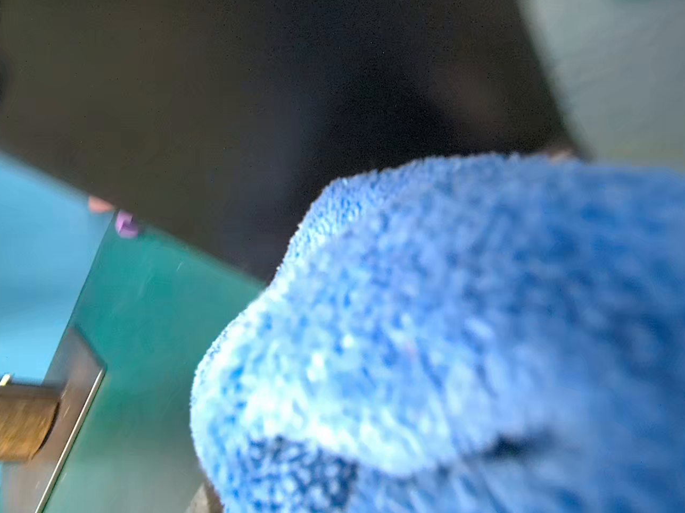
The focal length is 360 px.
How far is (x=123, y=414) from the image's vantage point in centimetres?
27.5

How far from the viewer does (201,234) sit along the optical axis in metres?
0.12

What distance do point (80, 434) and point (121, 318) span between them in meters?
0.10

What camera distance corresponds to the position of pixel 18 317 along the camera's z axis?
1.450 feet

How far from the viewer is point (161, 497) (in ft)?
0.69

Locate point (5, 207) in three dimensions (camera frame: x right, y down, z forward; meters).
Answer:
(-0.424, -0.057, 0.445)

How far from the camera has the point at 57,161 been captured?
9.2 centimetres

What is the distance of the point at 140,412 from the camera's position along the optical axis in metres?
0.26

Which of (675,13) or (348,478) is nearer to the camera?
(348,478)

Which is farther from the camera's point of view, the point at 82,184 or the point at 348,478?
the point at 82,184

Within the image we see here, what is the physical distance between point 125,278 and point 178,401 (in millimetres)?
205

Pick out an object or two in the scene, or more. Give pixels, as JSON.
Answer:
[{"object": "black coffee machine", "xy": [245, 84]}, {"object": "cloth", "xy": [550, 358]}]

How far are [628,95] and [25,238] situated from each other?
0.61 m

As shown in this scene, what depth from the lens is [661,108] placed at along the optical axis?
124 mm

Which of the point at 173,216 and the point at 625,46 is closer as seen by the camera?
the point at 173,216

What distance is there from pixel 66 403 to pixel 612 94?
46.4 cm

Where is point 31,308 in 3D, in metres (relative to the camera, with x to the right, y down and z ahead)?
(-0.395, 0.061, 0.451)

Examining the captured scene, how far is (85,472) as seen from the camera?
10.91 inches
